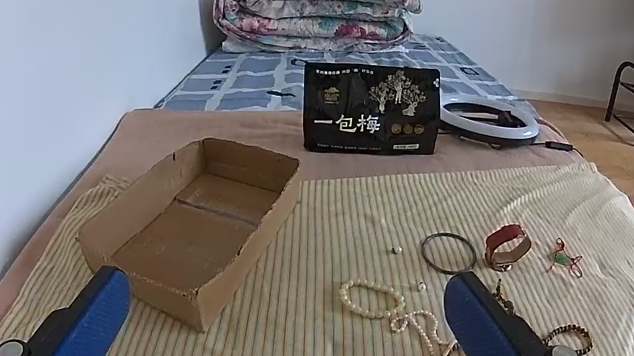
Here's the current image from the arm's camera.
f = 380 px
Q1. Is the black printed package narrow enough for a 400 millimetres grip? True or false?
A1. True.

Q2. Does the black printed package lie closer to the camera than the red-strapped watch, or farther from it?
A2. Farther.

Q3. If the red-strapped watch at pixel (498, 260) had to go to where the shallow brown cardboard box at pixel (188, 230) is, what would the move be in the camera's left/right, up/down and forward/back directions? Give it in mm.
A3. Left 383 millimetres, up 33 millimetres and forward 70 millimetres.

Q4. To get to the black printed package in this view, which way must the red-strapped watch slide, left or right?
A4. Left.

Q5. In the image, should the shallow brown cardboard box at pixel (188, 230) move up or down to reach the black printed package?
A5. Up.

